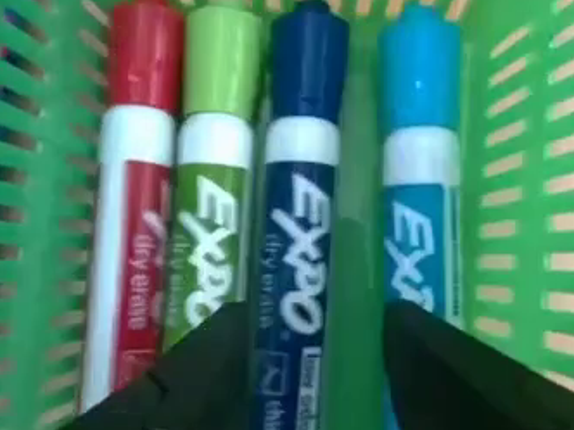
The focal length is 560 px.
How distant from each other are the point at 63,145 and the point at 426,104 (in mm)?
78

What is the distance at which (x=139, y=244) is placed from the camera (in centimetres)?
11.9

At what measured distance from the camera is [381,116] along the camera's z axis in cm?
13.1

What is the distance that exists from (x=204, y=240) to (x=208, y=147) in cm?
2.0

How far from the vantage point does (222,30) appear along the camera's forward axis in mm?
124

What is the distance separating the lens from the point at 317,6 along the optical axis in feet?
0.413

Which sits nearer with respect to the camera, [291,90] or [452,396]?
[452,396]

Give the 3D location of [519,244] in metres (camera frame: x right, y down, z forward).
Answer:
(0.046, 0.006, 0.111)

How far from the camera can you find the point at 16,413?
0.355ft

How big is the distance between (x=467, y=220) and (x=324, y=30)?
0.055 meters

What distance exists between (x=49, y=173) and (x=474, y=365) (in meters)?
0.088

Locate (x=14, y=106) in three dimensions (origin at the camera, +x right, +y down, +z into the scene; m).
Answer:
(-0.051, -0.020, 0.104)

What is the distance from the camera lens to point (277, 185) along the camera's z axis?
12.0 cm

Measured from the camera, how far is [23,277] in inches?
4.24

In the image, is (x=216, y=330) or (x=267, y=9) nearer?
(x=216, y=330)

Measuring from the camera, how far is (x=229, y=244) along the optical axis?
11.9 cm

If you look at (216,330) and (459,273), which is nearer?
(216,330)
